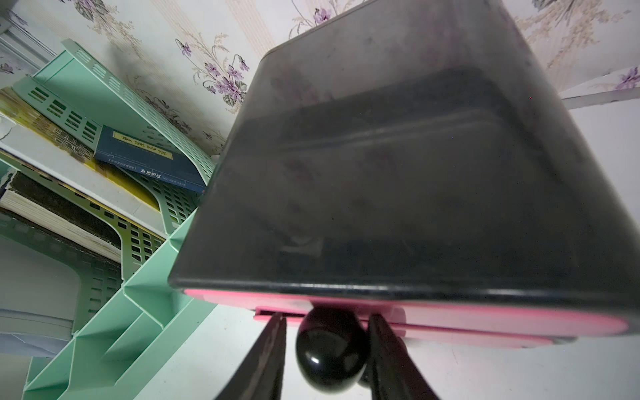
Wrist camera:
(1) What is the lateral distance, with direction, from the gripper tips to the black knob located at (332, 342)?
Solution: 0.3 cm to the right
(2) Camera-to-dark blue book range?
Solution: 34.4 cm
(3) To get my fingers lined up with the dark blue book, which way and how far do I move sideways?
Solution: 31.1 cm to the left
